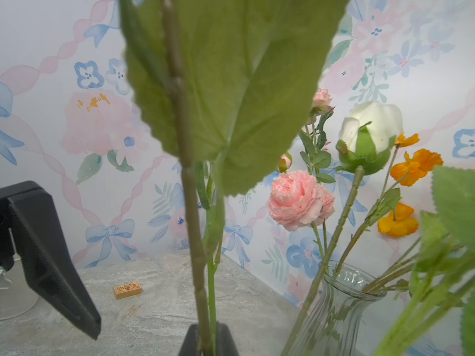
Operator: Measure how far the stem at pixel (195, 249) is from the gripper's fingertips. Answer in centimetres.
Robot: about 3.5 cm
